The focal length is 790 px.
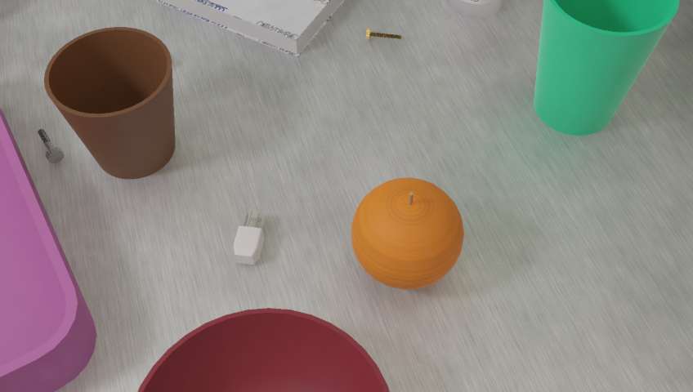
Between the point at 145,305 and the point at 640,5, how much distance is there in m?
0.40

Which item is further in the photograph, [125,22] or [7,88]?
[125,22]

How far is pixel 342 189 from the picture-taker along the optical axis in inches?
22.21

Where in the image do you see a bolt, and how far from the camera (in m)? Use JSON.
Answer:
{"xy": [51, 151], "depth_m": 0.572}

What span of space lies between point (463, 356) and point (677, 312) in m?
0.14

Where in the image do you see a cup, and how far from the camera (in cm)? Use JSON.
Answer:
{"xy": [593, 58], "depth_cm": 51.6}

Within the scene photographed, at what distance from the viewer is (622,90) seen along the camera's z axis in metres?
0.55

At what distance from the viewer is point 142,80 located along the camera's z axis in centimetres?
57.4

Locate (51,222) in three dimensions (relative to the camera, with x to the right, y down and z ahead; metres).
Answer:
(-0.206, 0.019, 0.549)

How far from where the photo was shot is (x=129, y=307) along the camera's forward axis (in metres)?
0.51

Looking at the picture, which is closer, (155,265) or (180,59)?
(155,265)

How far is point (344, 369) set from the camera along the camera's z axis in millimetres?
455

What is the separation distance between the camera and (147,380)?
43.3 cm

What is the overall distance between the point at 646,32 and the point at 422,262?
0.668ft

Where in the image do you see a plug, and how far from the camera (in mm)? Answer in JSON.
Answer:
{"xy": [249, 238], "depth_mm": 523}

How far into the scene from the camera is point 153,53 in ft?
1.80

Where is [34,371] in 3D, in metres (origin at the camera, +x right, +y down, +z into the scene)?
(-0.179, 0.101, 0.451)

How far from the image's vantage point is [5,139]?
53.8 cm

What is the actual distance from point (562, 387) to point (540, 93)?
0.725 feet

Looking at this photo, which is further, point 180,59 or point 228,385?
point 180,59
